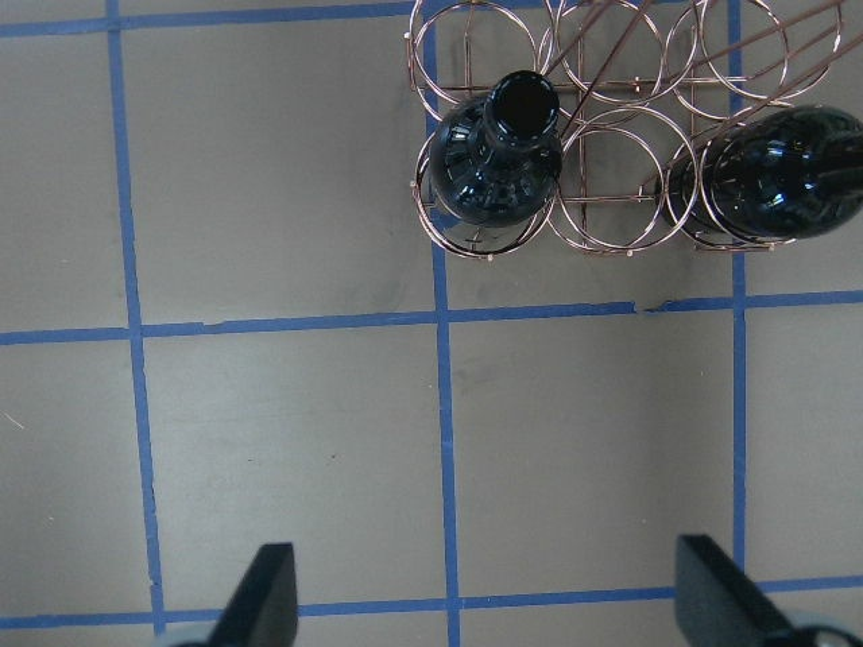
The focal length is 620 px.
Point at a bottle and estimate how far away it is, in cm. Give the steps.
Position in the image: (480, 162)
Opposite edges: (429, 153), (560, 146)
Size in pixels = sqrt((560 - 429)**2 + (153 - 146)**2) = 131 px
True size ~ 6.8 cm
Depth = focal length * true size / size in pixels = 620 * 6.8 / 131 = 32.2 cm
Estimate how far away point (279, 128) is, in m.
0.48
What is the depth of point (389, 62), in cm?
48.0
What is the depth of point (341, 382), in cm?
50.1
